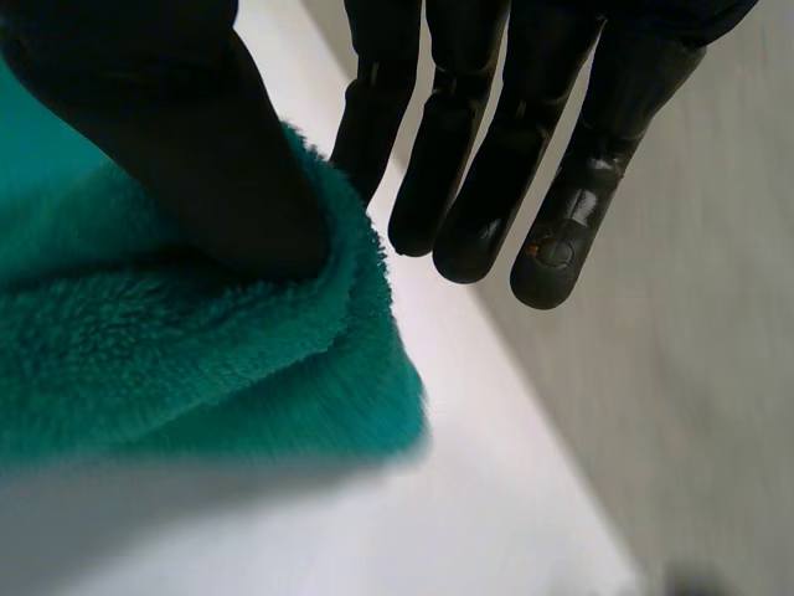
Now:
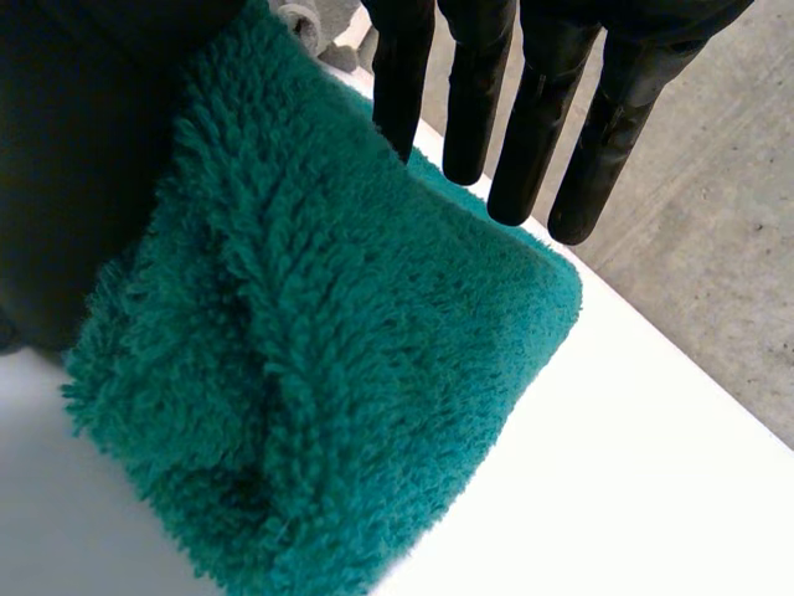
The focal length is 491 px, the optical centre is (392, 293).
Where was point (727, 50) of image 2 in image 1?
out of view
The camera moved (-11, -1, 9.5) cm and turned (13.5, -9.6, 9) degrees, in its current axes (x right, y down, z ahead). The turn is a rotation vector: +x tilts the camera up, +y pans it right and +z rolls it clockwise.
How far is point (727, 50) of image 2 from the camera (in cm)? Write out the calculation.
Match in image 1: out of view, so can't triangulate
Estimated depth ≈ 54.9 cm
